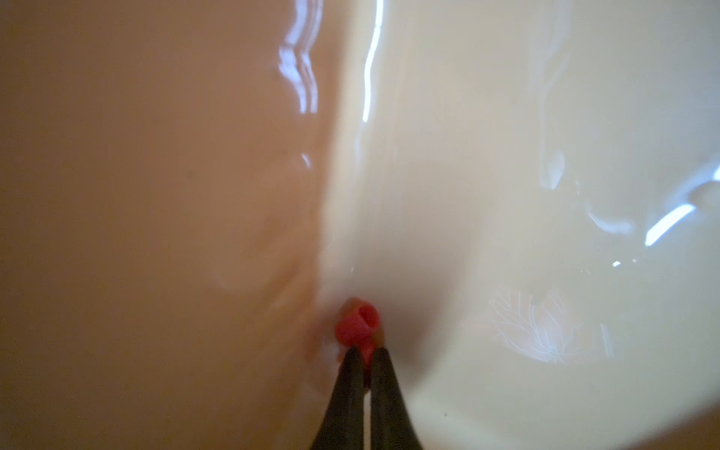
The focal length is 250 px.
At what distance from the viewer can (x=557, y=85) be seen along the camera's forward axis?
0.158ft

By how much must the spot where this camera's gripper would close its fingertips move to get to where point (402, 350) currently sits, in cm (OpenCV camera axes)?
(1.5, -0.3, 0.1)

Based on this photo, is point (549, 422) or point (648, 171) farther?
point (549, 422)

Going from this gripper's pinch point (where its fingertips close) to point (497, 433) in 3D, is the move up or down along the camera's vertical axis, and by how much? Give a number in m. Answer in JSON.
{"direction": "down", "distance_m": 0.029}

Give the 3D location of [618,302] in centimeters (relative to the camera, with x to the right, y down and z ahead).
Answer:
(6.3, 1.9, 6.2)

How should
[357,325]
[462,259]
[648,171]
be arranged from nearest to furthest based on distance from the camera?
1. [648,171]
2. [462,259]
3. [357,325]

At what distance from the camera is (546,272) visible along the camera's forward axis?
2.56 inches

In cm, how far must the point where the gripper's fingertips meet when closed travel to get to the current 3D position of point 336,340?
1.4

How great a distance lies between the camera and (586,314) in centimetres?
6.6

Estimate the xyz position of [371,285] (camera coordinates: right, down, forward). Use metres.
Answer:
(0.003, 0.021, 0.087)

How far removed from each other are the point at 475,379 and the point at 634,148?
7.9 cm

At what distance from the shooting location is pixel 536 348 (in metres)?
0.076

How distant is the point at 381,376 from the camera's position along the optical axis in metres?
0.078

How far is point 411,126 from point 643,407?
0.100 m

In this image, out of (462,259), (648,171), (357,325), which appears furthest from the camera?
(357,325)

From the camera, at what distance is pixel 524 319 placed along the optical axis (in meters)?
0.073

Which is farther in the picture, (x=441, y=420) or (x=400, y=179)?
(x=441, y=420)

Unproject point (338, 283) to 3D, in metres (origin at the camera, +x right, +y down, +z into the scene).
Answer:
(-0.009, 0.022, 0.092)

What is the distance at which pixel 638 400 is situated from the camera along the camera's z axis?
2.82 inches

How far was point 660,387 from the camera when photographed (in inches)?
2.67

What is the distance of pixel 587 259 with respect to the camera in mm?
61

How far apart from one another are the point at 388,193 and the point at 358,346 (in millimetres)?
57

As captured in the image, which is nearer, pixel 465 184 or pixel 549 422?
pixel 465 184

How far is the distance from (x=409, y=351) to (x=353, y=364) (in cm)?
2.4

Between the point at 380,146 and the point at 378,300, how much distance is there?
0.051 m
